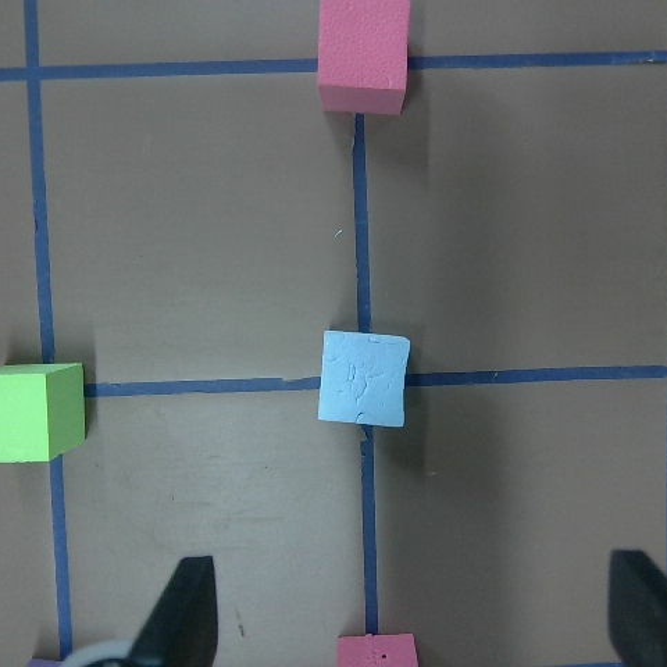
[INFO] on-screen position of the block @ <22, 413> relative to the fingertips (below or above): Above.
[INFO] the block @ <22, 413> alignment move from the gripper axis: Left: 0.247 meters, down: 0.028 meters.
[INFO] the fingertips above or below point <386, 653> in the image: Above.
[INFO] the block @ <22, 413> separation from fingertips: 0.381 meters.
